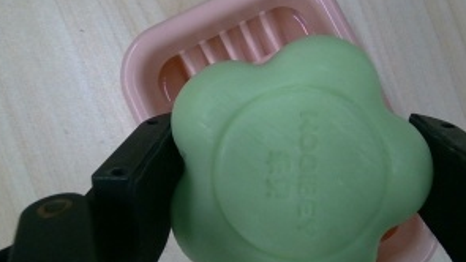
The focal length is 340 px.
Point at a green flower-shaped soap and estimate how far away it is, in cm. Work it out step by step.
Pixel: (308, 175)
Edge pixels: (187, 167), (430, 167)
Apparent span = 430 - 187 = 243 px
Real span: about 5.2 cm
Distance = focal length * real span / apparent span = 340 * 5.2 / 243 = 7.3 cm
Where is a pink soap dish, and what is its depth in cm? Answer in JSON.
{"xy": [280, 8], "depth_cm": 13.0}
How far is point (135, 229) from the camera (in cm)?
6.5
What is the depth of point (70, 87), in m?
0.156
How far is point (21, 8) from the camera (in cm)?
15.7
